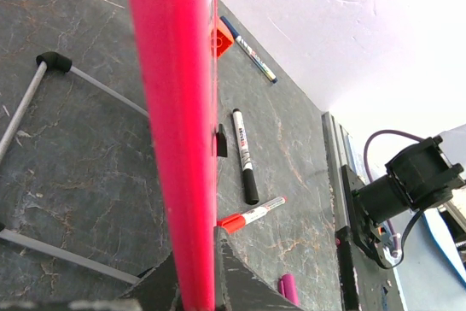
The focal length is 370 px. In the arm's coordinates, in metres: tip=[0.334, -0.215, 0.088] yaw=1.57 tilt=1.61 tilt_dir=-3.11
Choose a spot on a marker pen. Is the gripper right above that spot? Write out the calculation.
Marker pen: at (238, 220)
Spot straight below the gripper: (102, 308)
Error right in the image ≈ 0.106 m
Error up in the image ≈ 0.110 m
Image right, in the arm's axes = (cos(yaw), sin(yaw)) = (cos(1.57), sin(1.57)) = (0.001, 1.000)
Image up, in the arm's axes = (-sin(yaw), cos(yaw)) = (-1.000, 0.001)
Move = error right × image right + error up × image up = 0.106 × (0.001, 1.000) + 0.110 × (-1.000, 0.001) = (-0.110, 0.106) m
Goal = tip + move = (0.334, -0.215) + (-0.110, 0.106) = (0.224, -0.109) m
Distance to move = √((-0.110)² + 0.106²) = 0.153 m
Lined up (within 0.02 m)? 0.153 ≥ 0.02, so no
